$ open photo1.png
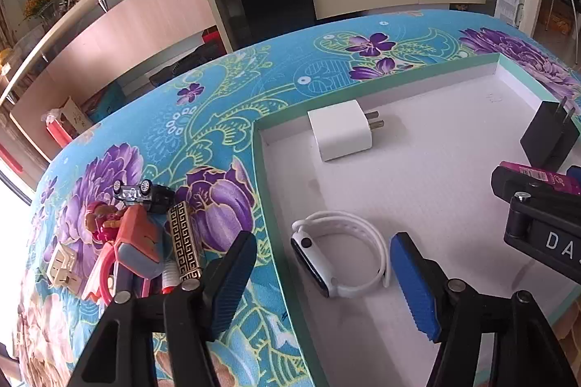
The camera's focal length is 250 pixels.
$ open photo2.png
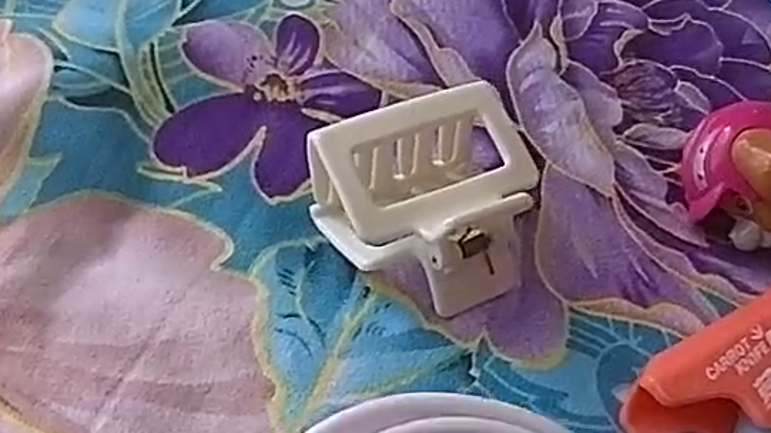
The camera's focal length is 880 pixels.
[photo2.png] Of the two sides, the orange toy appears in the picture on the right.
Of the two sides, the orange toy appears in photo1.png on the left.
